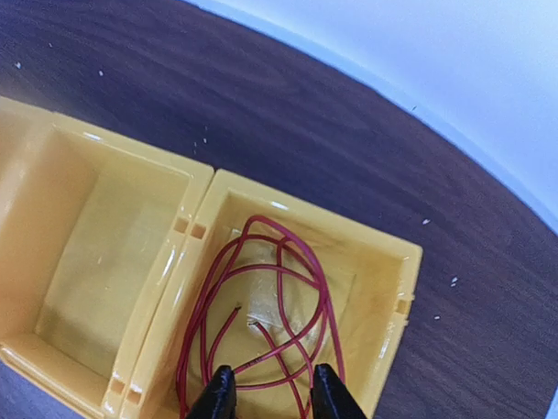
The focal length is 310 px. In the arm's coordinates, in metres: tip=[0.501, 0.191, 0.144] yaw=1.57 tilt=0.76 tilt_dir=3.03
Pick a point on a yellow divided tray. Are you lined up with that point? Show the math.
Yellow divided tray: at (101, 228)
Going straight down, the gripper lands at: (257, 348)
Offset right in the image ≈ -0.122 m
Offset up in the image ≈ 0.084 m
Image right, in the arm's axes = (cos(yaw), sin(yaw)) = (cos(1.57), sin(1.57)) = (0.001, 1.000)
Image up, in the arm's axes = (-sin(yaw), cos(yaw)) = (-1.000, 0.001)
Move = offset right × image right + offset up × image up = -0.122 × (0.001, 1.000) + 0.084 × (-1.000, 0.001) = (-0.084, -0.122) m
New position = tip + move = (0.501, 0.191) + (-0.084, -0.122) = (0.417, 0.069) m
Length of the move = √((-0.084)² + (-0.122)²) = 0.148 m
Lined up (within 0.02 m)? 0.148 ≥ 0.02, so no
